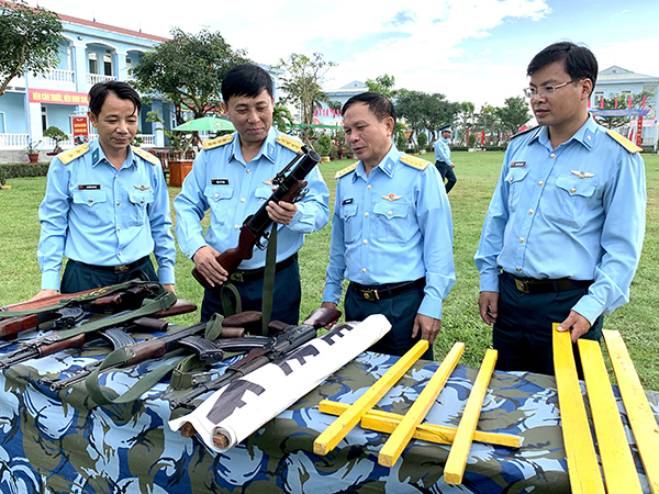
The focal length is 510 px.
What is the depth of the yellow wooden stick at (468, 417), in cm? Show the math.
Opposite edges: (489, 349), (450, 483)
True size ≈ 32.6 cm
Size in the image = √((489 − 450)² + (483 − 349)²) = 140 px
Distance from the camera = focal length × true size / size in the image = 510 × 32.6 / 140 = 118.8 cm
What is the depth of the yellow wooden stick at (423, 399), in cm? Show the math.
Opposite edges: (463, 343), (381, 465)
True size ≈ 36.0 cm
Size in the image = √((463 − 381)² + (465 − 343)²) = 147 px
Distance from the camera = focal length × true size / size in the image = 510 × 36.0 / 147 = 124.9 cm
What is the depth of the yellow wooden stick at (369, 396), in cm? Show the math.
Opposite edges: (423, 340), (315, 453)
True size ≈ 39.4 cm
Size in the image = √((423 − 315)² + (453 − 340)²) = 156 px
Distance from the camera = focal length × true size / size in the image = 510 × 39.4 / 156 = 128.8 cm
